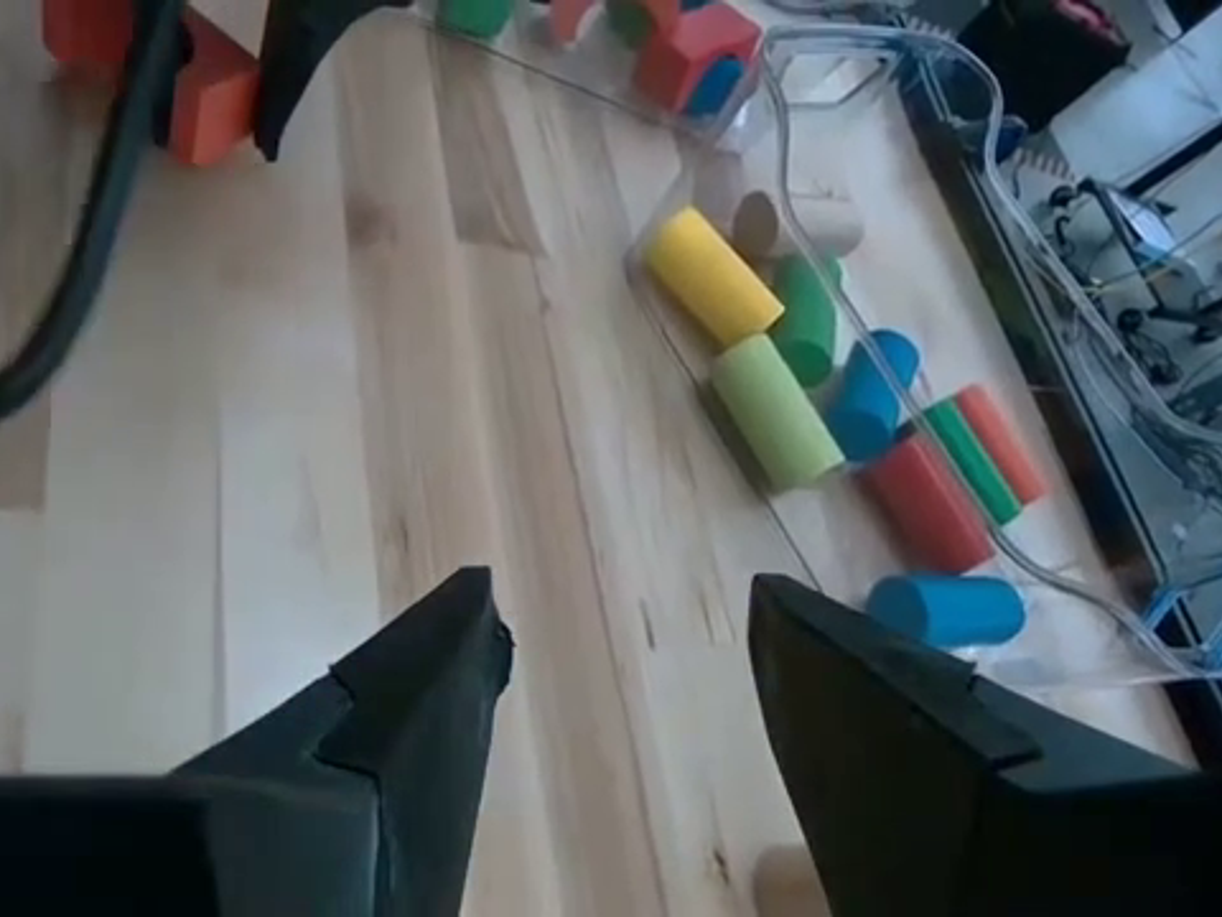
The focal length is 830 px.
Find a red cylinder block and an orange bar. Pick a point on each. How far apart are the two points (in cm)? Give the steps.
Red cylinder block: pixel (922, 497), depth ≈ 35.6 cm
Orange bar: pixel (978, 408), depth ≈ 38.7 cm
Offset in the image plane ≈ 5.7 cm
Depth offset = 38.7 - 35.6 = 3.1 cm
Straight-line distance = √(offset in the image plane² + depth offset²) = √(5.7² + 3.1²) = 6.5 cm
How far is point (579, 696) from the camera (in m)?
0.262
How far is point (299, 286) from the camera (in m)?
0.279
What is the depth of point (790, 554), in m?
0.335
